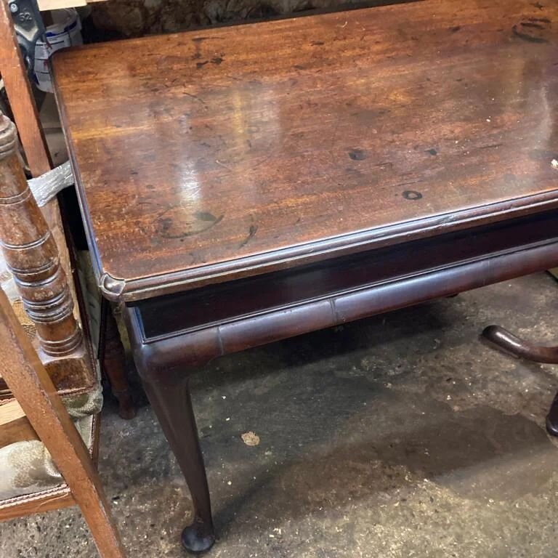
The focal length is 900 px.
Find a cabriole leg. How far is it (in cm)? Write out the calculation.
Position in the image: (182, 447)
Endpoints: (163, 372), (207, 549)
Span in pixels = √((207 - 163)² + (549 - 372)²) = 182 px
Physical span ≈ 38.8 cm
Depth = focal length × physical span / span in pixels = 900 × 38.8 / 182 = 191.9 cm
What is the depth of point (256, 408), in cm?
256.7
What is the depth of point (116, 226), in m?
1.689
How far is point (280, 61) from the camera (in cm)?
213.2
